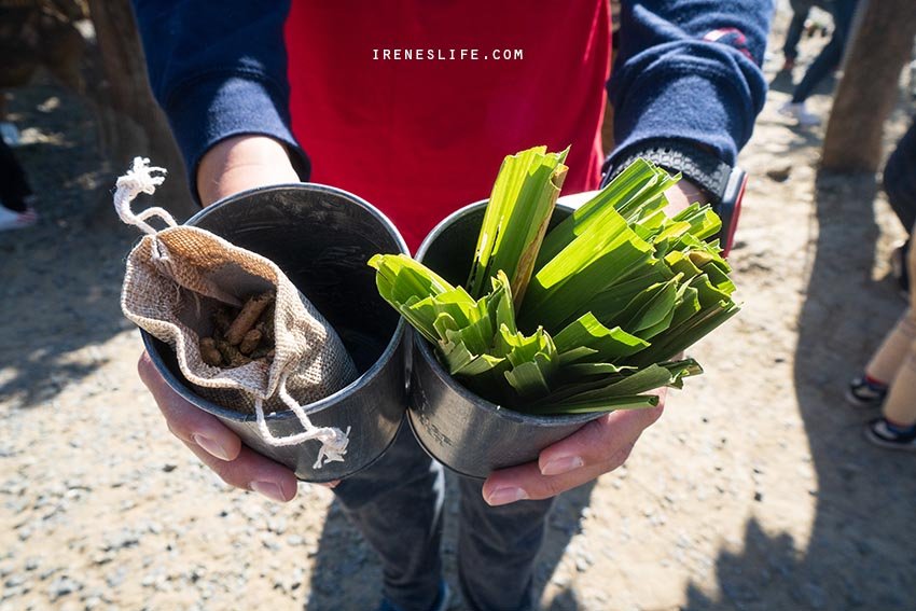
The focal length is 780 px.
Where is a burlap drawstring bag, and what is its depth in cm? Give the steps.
Location: (211, 282)
Edges: (114, 194), (347, 442)
Span in pixels = √((347 - 114)² + (442 - 194)²) = 340 px
True span ≈ 12.4 cm
Distance = focal length × true span / span in pixels = 780 × 12.4 / 340 = 28.4 cm
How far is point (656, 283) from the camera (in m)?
0.28
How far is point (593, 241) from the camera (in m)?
0.29
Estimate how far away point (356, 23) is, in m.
0.44
